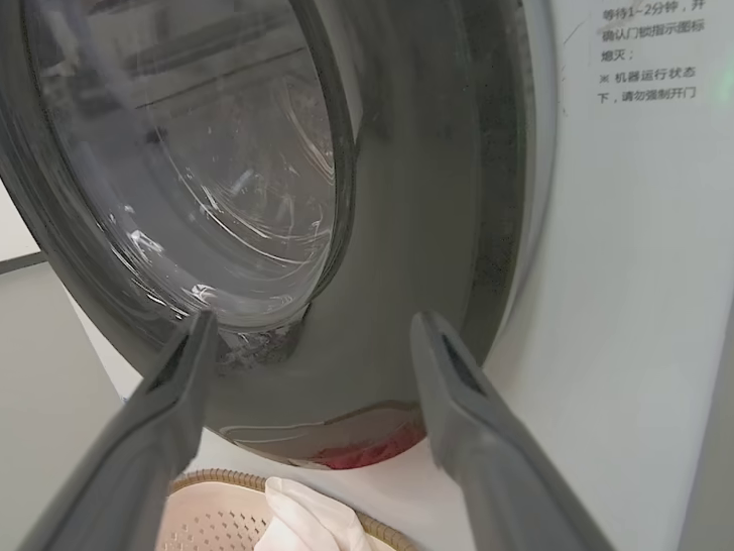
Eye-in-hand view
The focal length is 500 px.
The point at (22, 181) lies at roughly 14.7 inches from the camera.
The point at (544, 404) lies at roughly 9.6 inches from the camera.
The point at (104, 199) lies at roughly 15.5 inches from the camera.
